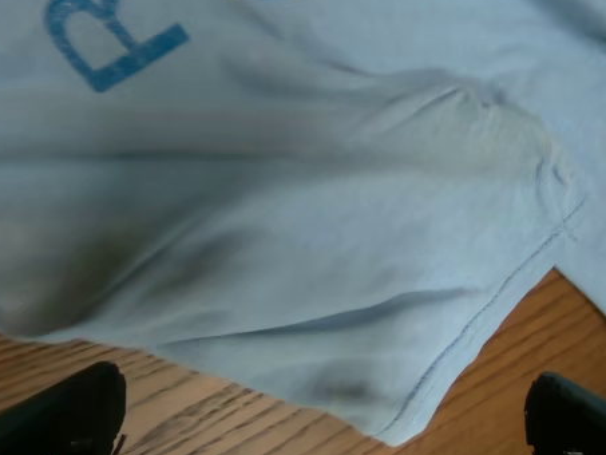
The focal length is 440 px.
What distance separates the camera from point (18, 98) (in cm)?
12.3

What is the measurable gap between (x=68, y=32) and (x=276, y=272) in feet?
0.31

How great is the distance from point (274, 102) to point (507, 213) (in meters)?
0.11

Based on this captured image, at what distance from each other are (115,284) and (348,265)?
0.08 m

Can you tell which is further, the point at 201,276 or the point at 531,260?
the point at 531,260

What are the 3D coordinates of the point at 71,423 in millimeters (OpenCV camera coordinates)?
(-41, 35, 79)

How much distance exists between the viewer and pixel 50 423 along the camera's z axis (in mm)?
73

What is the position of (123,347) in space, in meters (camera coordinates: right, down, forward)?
(-0.058, 0.039, 0.142)

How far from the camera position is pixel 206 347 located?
14.9 cm

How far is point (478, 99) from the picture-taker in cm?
16.8

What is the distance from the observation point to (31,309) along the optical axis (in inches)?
5.12

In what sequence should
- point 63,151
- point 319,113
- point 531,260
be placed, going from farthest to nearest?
1. point 531,260
2. point 319,113
3. point 63,151

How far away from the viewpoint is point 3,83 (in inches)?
4.76

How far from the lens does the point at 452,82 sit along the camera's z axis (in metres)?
0.16

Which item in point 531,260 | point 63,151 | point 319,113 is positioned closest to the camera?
point 63,151

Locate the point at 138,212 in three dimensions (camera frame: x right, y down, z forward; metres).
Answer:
(-0.050, -0.005, 0.137)

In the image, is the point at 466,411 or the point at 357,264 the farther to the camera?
the point at 466,411

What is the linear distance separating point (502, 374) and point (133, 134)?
0.609ft

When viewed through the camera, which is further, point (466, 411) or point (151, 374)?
point (466, 411)

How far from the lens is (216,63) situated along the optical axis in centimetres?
13.7

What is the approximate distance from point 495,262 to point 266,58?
12.5cm

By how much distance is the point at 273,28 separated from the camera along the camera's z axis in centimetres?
14.1

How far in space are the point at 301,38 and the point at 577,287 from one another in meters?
0.17
